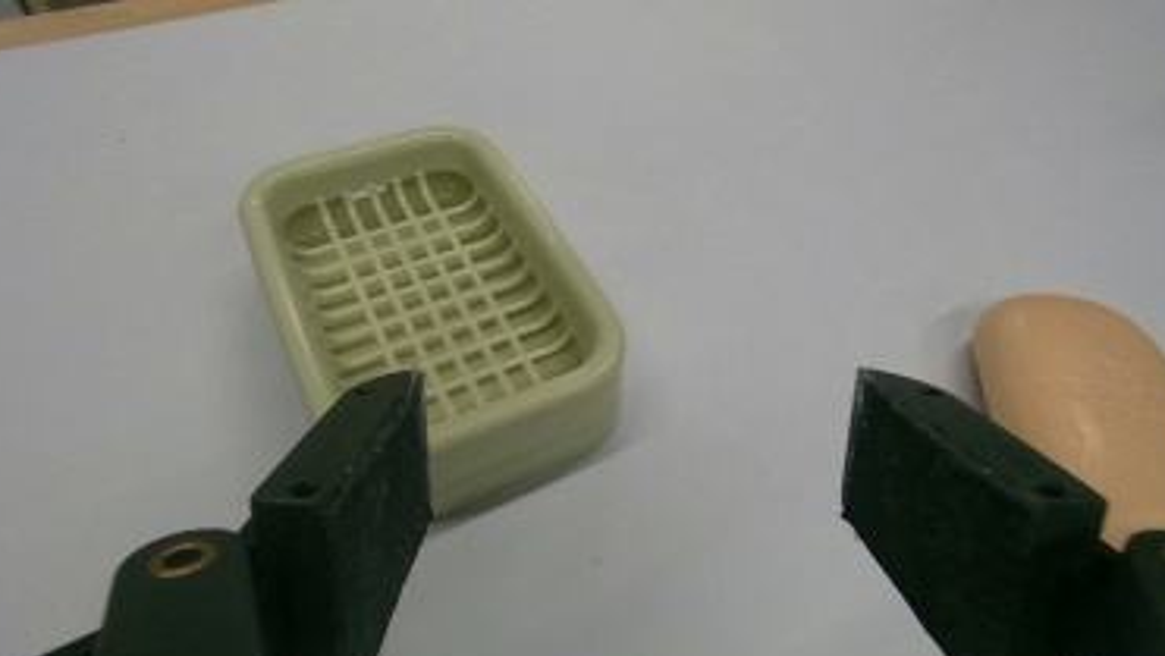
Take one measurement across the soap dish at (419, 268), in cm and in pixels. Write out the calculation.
Real size ~ 8.3 cm
Edges: (297, 367), (572, 253)
Size in pixels = sqrt((572 - 297)**2 + (367 - 253)**2) = 298 px
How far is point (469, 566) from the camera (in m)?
0.176
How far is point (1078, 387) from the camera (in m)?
0.188
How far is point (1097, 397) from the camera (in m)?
0.186
